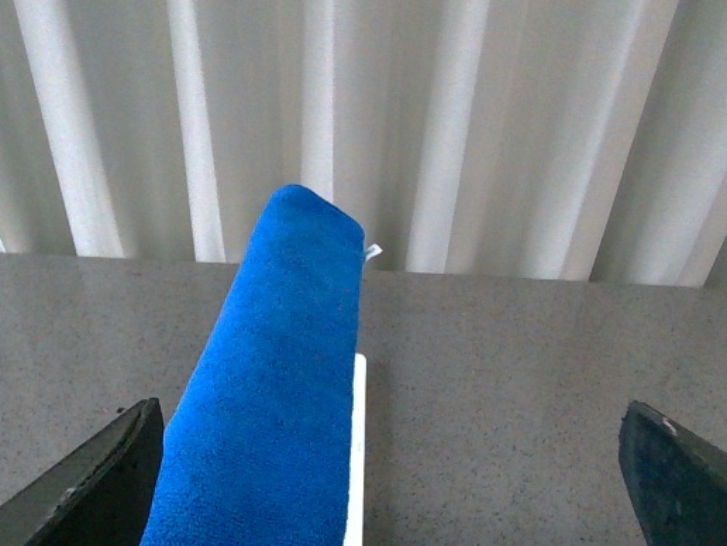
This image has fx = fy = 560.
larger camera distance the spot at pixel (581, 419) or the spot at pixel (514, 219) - The spot at pixel (514, 219).
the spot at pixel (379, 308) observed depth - 657 mm.
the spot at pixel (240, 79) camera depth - 620 mm.
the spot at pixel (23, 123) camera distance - 657 mm.
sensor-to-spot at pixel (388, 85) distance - 634 mm.
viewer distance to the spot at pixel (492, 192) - 694 mm.
